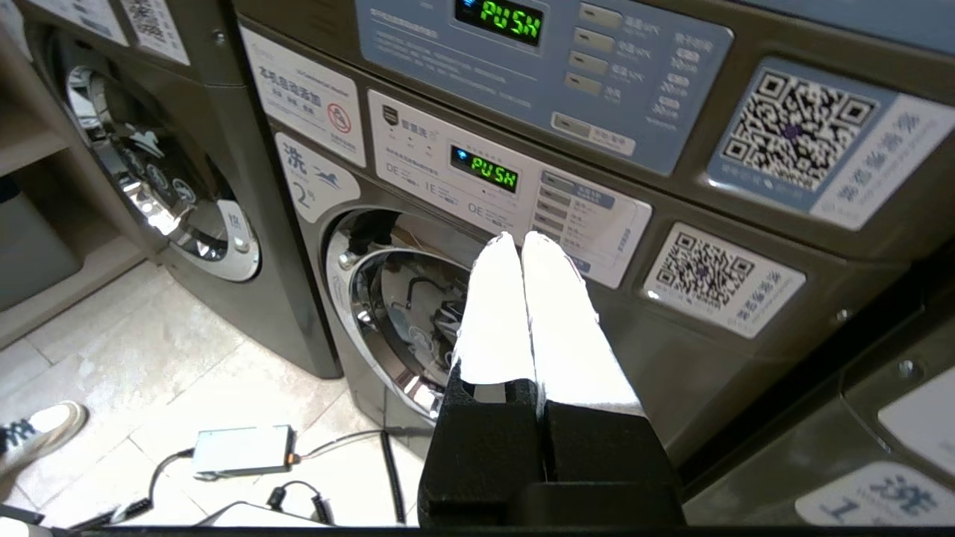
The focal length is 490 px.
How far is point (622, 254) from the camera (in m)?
0.414
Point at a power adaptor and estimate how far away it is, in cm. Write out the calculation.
Location: (242, 450)
Endpoints: (192, 457), (293, 447)
Apparent size = sqrt((293 - 192)^2 + (457 - 447)^2) = 101 px
Physical size ≈ 22.9 cm
Distance from the camera = focal length * physical size / apparent size = 490 * 22.9 / 101 = 111.1 cm
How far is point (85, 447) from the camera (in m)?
1.165
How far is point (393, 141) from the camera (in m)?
0.477
